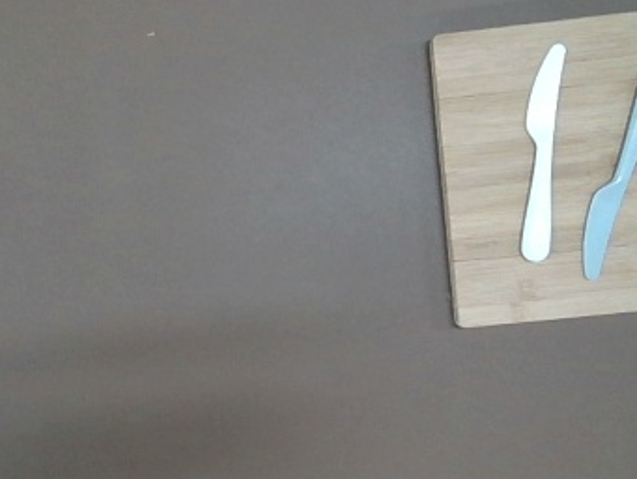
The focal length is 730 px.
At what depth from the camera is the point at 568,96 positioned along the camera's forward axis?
1.971 ft

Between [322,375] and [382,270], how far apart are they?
0.10 metres

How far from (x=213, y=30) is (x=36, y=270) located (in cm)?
25.2

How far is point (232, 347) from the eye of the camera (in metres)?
0.61

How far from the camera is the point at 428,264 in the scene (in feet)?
2.01

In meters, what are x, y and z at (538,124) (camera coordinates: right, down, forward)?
(0.175, -0.091, 0.599)

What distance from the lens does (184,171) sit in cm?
60.5

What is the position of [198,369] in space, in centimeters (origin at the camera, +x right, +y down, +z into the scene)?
(-10.3, 11.1, 60.7)

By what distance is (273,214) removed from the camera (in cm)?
60.8

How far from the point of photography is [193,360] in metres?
0.61

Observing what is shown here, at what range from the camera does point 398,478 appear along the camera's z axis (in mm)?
614

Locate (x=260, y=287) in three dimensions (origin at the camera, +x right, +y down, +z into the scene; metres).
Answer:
(-0.050, 0.041, 0.608)

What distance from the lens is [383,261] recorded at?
612 millimetres

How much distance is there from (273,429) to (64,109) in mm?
324

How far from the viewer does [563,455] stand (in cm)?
61.9

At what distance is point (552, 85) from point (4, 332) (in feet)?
1.64

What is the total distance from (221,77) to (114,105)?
93mm

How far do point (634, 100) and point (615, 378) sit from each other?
0.23m
